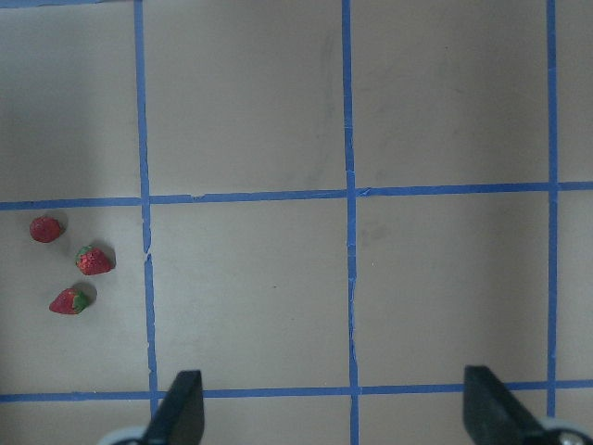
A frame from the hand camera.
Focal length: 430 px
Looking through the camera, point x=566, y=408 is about 20.2 inches away.
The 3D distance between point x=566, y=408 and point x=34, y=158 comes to 27.6 inches.
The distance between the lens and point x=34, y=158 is 20.0 inches.
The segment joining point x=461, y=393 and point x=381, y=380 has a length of 3.9 inches.
